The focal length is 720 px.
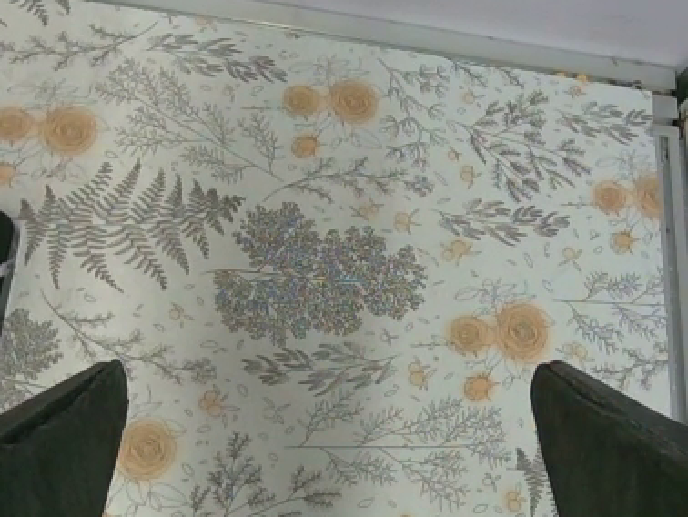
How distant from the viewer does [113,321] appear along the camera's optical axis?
48.3 centimetres

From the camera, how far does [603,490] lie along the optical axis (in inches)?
4.35

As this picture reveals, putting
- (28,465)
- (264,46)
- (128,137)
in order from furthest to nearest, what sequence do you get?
(264,46)
(128,137)
(28,465)

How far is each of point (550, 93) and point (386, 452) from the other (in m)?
0.327

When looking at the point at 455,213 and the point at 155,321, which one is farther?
the point at 455,213

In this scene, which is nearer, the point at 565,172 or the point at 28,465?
the point at 28,465

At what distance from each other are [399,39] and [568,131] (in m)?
0.159

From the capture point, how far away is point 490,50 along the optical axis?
0.609 metres

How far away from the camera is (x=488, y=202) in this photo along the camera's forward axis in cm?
55.9

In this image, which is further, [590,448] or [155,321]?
[155,321]

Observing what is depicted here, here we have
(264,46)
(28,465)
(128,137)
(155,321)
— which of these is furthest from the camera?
(264,46)

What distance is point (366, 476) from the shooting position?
18.84 inches

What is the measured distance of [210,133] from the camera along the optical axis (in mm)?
539

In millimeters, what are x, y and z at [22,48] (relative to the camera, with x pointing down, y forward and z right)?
(-158, 536, -242)

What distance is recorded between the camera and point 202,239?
1.680 feet

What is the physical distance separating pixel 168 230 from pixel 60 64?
0.511 ft

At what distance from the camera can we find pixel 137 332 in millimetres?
483

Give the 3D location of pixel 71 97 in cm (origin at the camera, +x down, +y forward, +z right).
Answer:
(-12.0, 53.0, -20.3)

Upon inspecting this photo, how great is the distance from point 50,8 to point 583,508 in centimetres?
55.9

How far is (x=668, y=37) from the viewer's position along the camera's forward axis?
2.010 ft

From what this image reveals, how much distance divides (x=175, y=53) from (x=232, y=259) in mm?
173

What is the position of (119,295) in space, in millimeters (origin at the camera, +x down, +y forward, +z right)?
(26, 489, -155)

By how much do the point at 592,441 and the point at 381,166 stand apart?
0.450 m
